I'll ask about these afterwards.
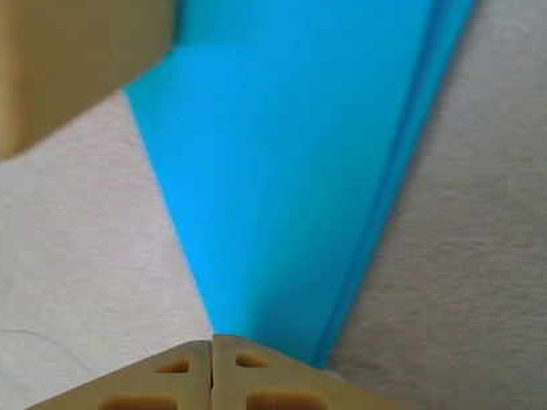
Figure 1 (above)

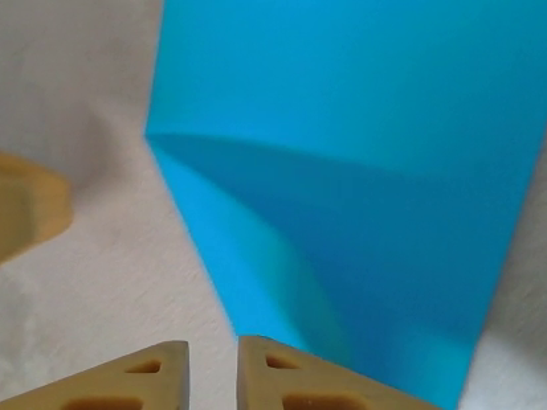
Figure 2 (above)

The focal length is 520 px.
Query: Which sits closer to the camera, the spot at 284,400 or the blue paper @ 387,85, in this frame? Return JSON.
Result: {"value": "spot at 284,400"}
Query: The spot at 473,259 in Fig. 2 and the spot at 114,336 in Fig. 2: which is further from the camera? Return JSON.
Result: {"value": "spot at 114,336 in Fig. 2"}
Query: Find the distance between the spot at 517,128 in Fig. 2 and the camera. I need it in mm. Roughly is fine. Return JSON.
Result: {"value_mm": 99}
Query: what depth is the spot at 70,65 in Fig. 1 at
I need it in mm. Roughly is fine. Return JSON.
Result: {"value_mm": 75}
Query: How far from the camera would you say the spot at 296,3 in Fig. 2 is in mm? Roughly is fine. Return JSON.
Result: {"value_mm": 119}
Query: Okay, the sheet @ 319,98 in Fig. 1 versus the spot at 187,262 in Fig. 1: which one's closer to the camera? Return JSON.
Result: {"value": "sheet @ 319,98 in Fig. 1"}
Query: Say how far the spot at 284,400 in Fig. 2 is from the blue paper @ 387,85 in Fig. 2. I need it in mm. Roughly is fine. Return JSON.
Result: {"value_mm": 68}
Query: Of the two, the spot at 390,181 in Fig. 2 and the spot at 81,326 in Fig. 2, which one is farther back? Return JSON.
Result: {"value": "spot at 81,326 in Fig. 2"}
